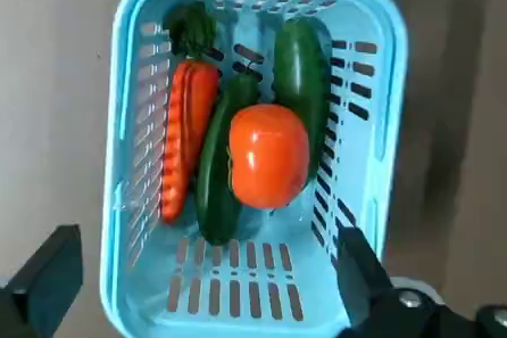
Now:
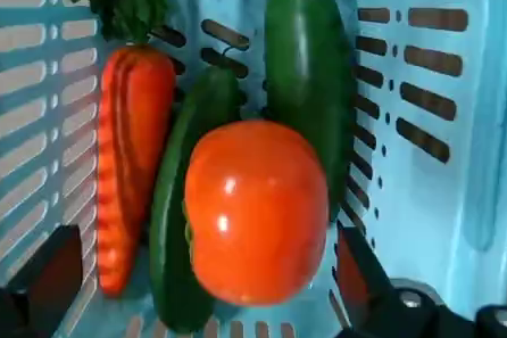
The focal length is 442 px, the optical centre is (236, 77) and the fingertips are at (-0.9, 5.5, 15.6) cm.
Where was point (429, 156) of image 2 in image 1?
[361, 119]
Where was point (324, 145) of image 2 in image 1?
[309, 121]
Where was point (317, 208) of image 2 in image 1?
[303, 150]
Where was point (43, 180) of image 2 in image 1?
[148, 132]
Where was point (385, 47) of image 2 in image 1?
[344, 63]
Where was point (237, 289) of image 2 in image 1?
[256, 194]
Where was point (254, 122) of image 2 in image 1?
[267, 105]
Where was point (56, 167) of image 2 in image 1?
[152, 127]
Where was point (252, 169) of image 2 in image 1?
[267, 128]
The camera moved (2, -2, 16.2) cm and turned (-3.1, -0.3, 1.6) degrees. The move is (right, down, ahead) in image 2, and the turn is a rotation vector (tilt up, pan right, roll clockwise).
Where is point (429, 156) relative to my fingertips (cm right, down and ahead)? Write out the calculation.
Match in image 1: (361, 119)
Lens distortion: small
Without the rotation = (361, 119) rotated by (3.1, 0.3, -1.6) degrees = (364, 91)
Disparity in x = 364 - 429 = -65 px
Pixels from centre = 364 - 236 = 128 px
Depth = (focal length · move right - pixels from centre · move ahead) / disparity = (442 · 2 - 128 · 16.2) / (-65) = (884 - 2073.6) / (-65) = -1189.6 / (-65) = 18.3 cm
Right of the camera = (x - centre x) · depth / focal length = (429 - 236) · 18.3 / 442 = 8.0 cm
Down from the camera = (y - centre y) · depth / focal length = (156 - 77) · 18.3 / 442 = 3.3 cm
Offset = (right, down, depth) - fingertips = (8.0, 3.3, 18.3) - (-0.9, 5.5, 15.6) = (8.9, -2.2, 2.7) cm
Would closing now pinch that exact spot? no
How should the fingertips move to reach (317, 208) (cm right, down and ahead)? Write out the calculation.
Match in image 1: (303, 150)
Lens distortion: small
Without the rotation = (303, 150) rotated by (3.1, 0.3, -1.6) degrees = (307, 124)
Disparity in y = 124 - 208 = -84 px
Pixels from centre = 124 - 77 = 47 px
Depth = (focal length · move down - pixels from centre · move ahead) / disparity = (442 · (-2) - 47 · 16.2) / (-84) = (-884 - 761.4) / (-84) = -1645.4 / (-84) = 19.6 cm
Right of the camera = (x - centre x) · depth / focal length = (317 - 236) · 19.6 / 442 = 3.6 cm
Down from the camera = (y - centre y) · depth / focal length = (208 - 77) · 19.6 / 442 = 5.8 cm
Offset = (right, down, depth) - fingertips = (3.6, 5.8, 19.6) - (-0.9, 5.5, 15.6) = (4.5, 0.3, 4.0) cm
Would closing now pinch that exact spot? no
